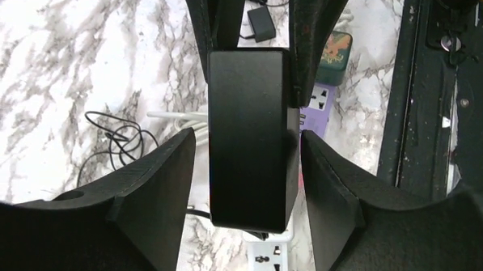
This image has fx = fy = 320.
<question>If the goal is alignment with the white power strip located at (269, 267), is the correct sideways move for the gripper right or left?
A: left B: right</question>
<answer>B</answer>
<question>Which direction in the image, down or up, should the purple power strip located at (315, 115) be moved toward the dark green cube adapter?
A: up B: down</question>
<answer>A</answer>
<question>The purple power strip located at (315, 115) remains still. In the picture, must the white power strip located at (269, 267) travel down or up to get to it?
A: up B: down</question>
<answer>A</answer>
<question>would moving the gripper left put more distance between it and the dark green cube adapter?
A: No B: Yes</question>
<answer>B</answer>
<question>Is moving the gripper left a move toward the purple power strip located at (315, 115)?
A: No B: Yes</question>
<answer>A</answer>
